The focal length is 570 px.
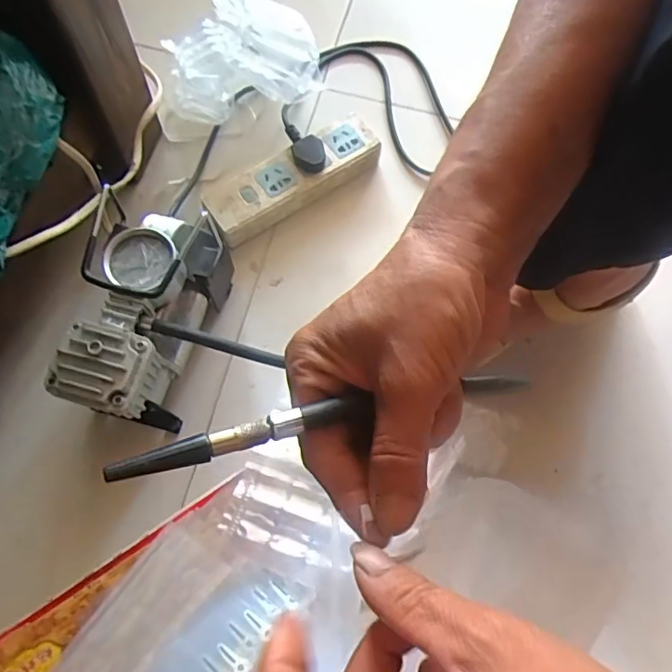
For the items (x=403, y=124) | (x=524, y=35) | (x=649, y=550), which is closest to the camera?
(x=524, y=35)

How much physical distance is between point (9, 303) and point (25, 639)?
0.930 ft

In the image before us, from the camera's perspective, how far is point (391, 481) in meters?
0.217

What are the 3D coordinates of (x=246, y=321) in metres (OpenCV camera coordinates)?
(-0.086, -0.014, 0.541)

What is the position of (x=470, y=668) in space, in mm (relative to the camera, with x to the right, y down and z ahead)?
(40, 100, 170)

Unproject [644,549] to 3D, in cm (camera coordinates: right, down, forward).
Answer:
(27.5, 19.0, 50.4)

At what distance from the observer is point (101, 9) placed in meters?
0.453

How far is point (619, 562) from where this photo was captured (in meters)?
0.504

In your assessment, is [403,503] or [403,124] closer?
[403,503]

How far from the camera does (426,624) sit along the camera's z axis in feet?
0.611

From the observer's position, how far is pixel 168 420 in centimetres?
50.0

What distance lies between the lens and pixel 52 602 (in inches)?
18.48

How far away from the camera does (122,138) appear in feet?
1.810

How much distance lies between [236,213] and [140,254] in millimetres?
136

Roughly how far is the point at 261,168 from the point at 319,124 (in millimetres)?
84

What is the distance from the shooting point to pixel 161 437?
20.43 inches

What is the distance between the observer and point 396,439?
0.214 metres

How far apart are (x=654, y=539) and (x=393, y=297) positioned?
17.20 inches

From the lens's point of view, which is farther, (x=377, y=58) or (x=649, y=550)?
(x=377, y=58)

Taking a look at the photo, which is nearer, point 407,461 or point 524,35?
point 407,461

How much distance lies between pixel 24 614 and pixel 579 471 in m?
0.495

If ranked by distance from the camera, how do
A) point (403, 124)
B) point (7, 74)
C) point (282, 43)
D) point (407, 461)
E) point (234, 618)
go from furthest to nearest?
point (403, 124) → point (282, 43) → point (234, 618) → point (7, 74) → point (407, 461)

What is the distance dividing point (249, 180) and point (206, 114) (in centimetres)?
9.8
